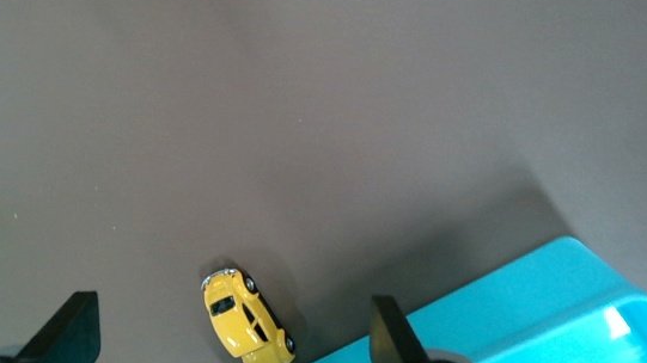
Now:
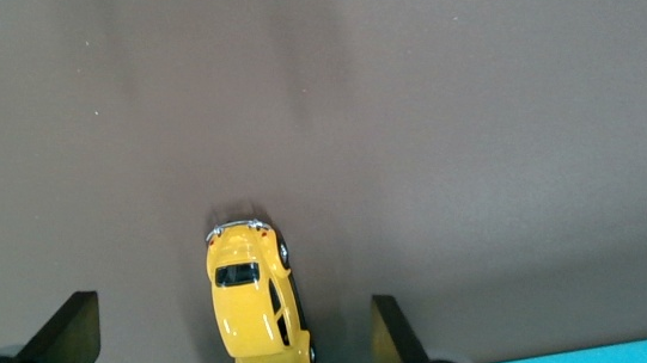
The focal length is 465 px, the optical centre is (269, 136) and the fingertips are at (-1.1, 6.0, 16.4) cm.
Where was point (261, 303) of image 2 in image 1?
[240, 319]
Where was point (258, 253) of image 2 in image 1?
[232, 289]
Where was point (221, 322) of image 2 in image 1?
[225, 338]
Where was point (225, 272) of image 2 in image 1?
[216, 306]
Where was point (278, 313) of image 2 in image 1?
[253, 323]
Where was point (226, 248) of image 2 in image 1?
[213, 291]
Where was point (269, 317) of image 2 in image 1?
[248, 326]
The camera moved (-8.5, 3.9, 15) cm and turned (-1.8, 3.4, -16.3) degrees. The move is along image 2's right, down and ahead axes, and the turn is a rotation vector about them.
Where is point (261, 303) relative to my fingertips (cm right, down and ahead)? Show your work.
Same point in image 1: (240, 319)
Lens distortion: small
Without the rotation = (240, 319) rotated by (1.8, -3.4, 16.3) degrees = (165, 285)
Disparity in x = 165 - 261 = -96 px
Pixels from centre = 165 - 269 = -104 px
Depth = (focal length × move right - pixels from centre × move ahead) / disparity = (465 × (-8.5) - (-104) × 15) / (-96) = (-3952.5 - (-1560)) / (-96) = -2392.5 / (-96) = 24.9 cm
Right of the camera = (x - centre x) × depth / focal length = (261 - 269) × 24.9 / 465 = -0.4 cm
Down from the camera = (y - centre y) × depth / focal length = (303 - 136) × 24.9 / 465 = 8.9 cm
From the fingertips = (right, down, depth) - fingertips = (-0.4, 8.9, 24.9) - (-1.1, 6.0, 16.4) = (0.7, 2.9, 8.5) cm
Would closing now pinch that exact spot? no
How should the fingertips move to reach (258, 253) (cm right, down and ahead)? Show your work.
Same point in image 1: (232, 289)
Lens distortion: small
Without the rotation = (232, 289) rotated by (1.8, -3.4, 16.3) degrees = (165, 254)
Disparity in x = 165 - 258 = -93 px
Pixels from centre = 165 - 269 = -104 px
Depth = (focal length × move right - pixels from centre × move ahead) / disparity = (465 × (-8.5) - (-104) × 15) / (-93) = (-3952.5 - (-1560)) / (-93) = -2392.5 / (-93) = 25.7 cm
Right of the camera = (x - centre x) × depth / focal length = (258 - 269) × 25.7 / 465 = -0.6 cm
Down from the camera = (y - centre y) × depth / focal length = (253 - 136) × 25.7 / 465 = 6.5 cm
From the fingertips = (right, down, depth) - fingertips = (-0.6, 6.5, 25.7) - (-1.1, 6.0, 16.4) = (0.5, 0.5, 9.3) cm
Would closing now pinch that exact spot? no
